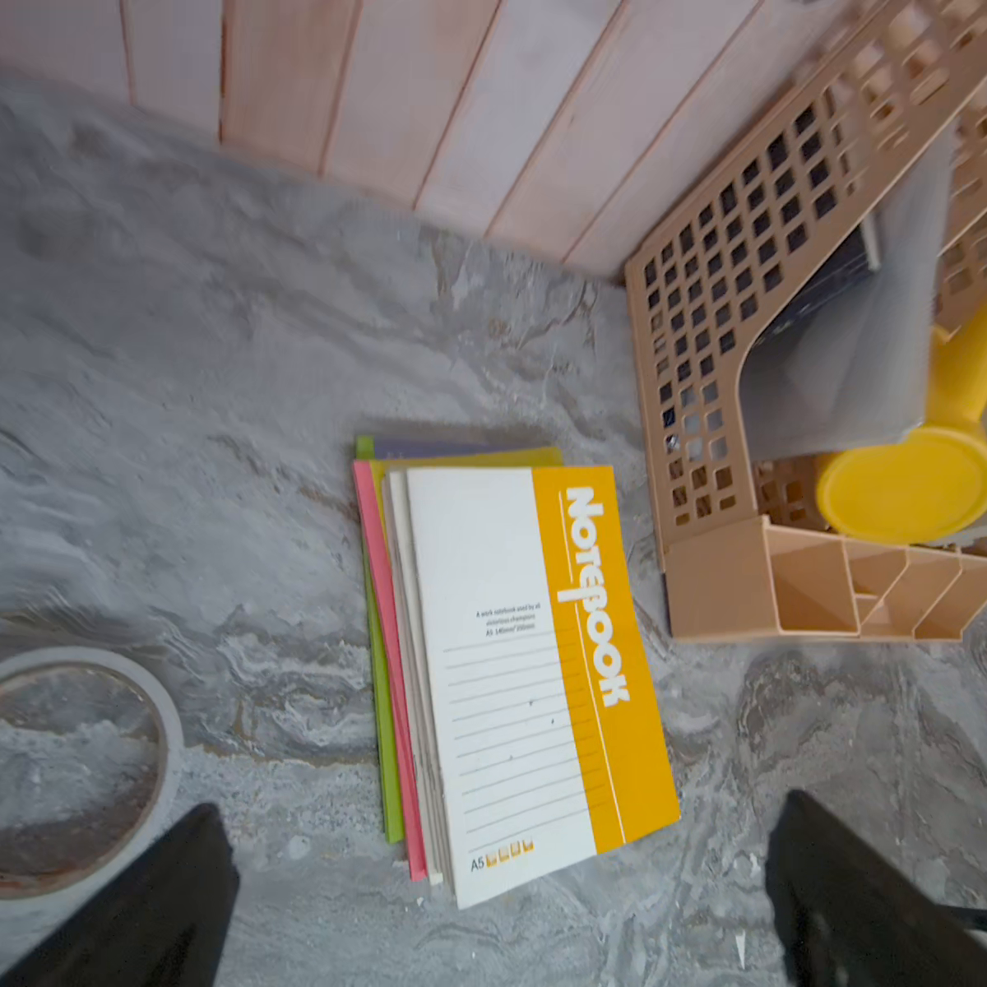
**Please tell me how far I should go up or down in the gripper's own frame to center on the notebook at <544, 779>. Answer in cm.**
Down 16.8 cm.

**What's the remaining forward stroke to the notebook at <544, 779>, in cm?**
Approx. 14.0 cm.

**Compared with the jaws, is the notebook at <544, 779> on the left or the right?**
Right.

